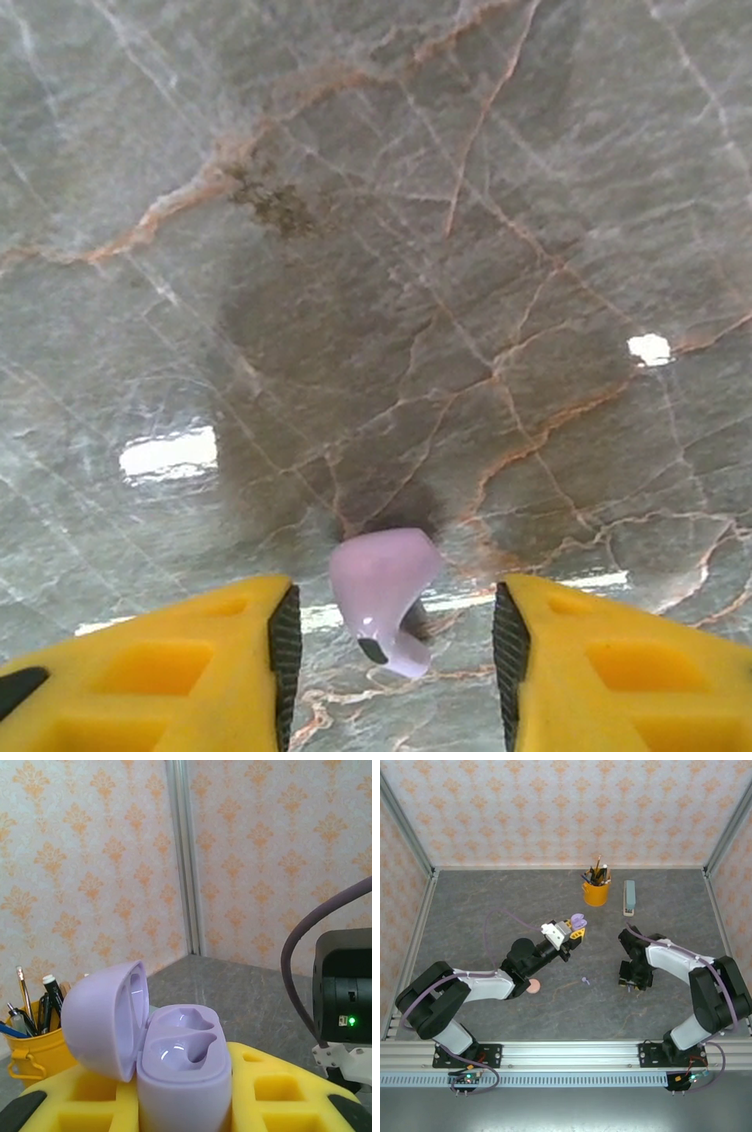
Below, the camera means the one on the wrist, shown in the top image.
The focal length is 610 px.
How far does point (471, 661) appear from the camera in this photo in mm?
107

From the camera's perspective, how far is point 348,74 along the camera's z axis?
6.5 cm

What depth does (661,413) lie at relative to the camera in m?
0.081

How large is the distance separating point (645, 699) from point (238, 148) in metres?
0.071

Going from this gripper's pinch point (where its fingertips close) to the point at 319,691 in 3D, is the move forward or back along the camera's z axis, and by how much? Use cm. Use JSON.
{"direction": "forward", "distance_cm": 2.0}

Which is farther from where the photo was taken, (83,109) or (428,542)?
(428,542)

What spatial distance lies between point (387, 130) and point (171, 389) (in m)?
0.045

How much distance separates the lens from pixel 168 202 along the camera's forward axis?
2.89 inches

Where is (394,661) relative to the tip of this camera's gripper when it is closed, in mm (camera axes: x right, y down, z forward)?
(0, 10, 1)

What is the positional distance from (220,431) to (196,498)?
0.013 m

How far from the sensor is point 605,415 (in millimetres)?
82

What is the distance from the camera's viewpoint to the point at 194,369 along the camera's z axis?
84mm

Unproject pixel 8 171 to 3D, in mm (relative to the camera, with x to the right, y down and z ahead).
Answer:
(-44, -24, 73)

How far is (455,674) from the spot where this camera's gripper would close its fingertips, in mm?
26

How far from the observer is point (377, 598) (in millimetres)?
87

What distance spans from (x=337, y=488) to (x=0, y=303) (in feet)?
0.170

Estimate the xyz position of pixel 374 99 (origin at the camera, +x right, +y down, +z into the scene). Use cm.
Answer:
(0.0, -3.0, 6.6)

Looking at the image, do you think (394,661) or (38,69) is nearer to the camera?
(38,69)

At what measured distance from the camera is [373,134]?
6.8 cm

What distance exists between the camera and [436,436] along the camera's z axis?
0.086 m

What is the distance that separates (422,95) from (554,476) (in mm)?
54

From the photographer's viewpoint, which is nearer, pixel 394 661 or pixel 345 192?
pixel 345 192

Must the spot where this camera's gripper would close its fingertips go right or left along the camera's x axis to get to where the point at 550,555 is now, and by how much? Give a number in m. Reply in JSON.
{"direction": "right", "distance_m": 0.024}

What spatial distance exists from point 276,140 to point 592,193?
0.120ft

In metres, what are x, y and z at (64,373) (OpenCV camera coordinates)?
(-0.043, 0.000, 0.086)
